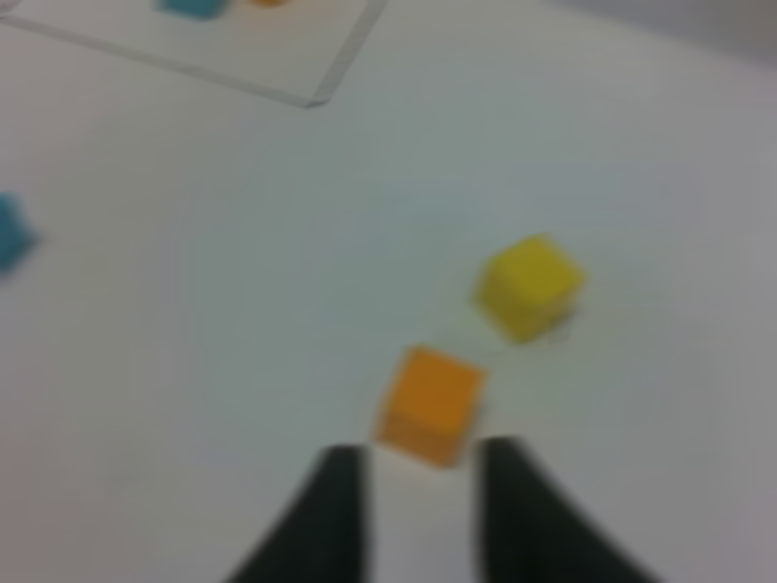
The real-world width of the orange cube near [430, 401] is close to 0.040 m.
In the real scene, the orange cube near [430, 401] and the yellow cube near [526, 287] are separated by 0.093 m, point to point.
